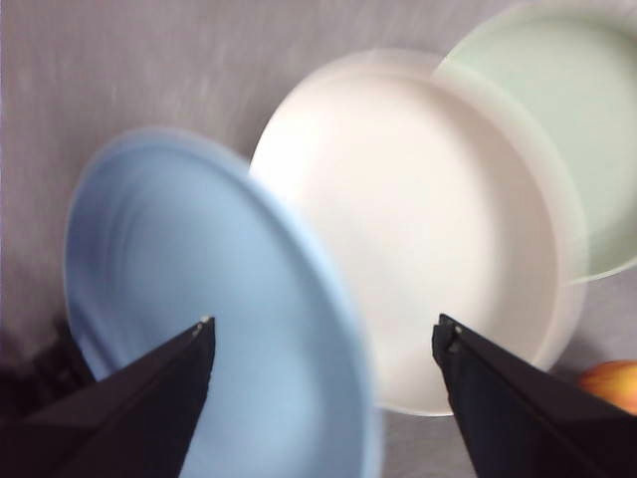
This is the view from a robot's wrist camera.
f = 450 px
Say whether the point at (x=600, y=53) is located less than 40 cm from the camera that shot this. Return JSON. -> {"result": true}
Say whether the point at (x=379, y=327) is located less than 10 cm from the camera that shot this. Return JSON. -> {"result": false}
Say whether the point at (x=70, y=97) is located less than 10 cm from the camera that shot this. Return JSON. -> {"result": false}
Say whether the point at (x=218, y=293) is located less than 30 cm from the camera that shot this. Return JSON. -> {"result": true}
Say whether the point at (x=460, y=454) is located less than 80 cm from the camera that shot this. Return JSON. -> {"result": true}
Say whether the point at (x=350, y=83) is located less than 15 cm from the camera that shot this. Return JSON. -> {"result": false}
